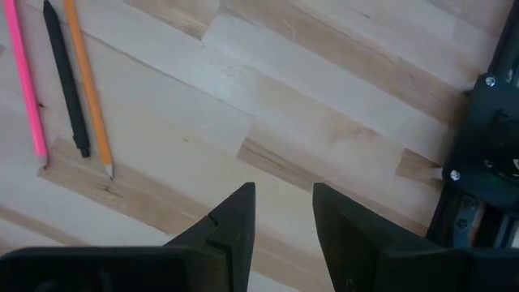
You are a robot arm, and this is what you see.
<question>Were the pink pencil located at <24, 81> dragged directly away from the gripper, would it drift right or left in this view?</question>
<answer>left</answer>
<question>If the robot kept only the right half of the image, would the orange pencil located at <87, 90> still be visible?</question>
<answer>no</answer>
